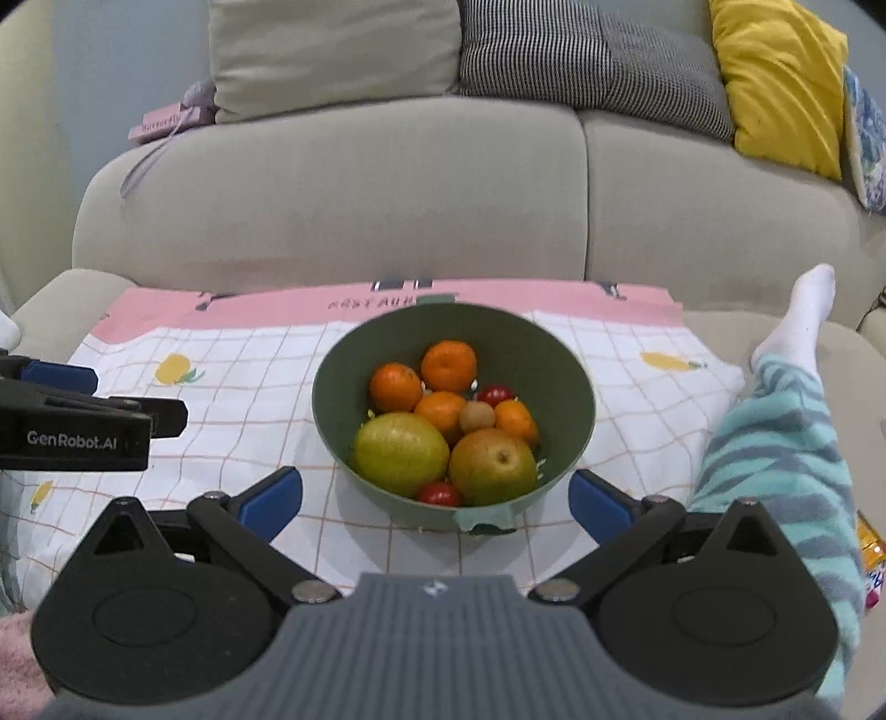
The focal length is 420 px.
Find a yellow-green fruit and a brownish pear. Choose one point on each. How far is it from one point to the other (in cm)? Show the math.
Yellow-green fruit: at (402, 454), depth: about 26.7 cm
Brownish pear: at (492, 467), depth: about 24.9 cm
Difference in the image plane: about 5.7 cm
Depth difference = 26.7 - 24.9 = 1.8 cm
Total distance = sqrt(difference in the image plane^2 + depth difference^2) = sqrt(5.7^2 + 1.8^2) = 6.0 cm
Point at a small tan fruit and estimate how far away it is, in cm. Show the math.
Position in the image: (477, 417)
Edge pixels: (459, 419), (494, 411)
Size in the image = sqrt((494 - 459)^2 + (419 - 411)^2) = 36 px
Actual size: about 2.7 cm
Depth = focal length * actual size / size in the image = 420 * 2.7 / 36 = 31.5 cm
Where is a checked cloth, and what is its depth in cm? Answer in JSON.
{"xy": [238, 399], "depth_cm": 37.8}
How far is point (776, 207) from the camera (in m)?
0.503
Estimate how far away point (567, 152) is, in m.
0.523
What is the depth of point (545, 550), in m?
0.260
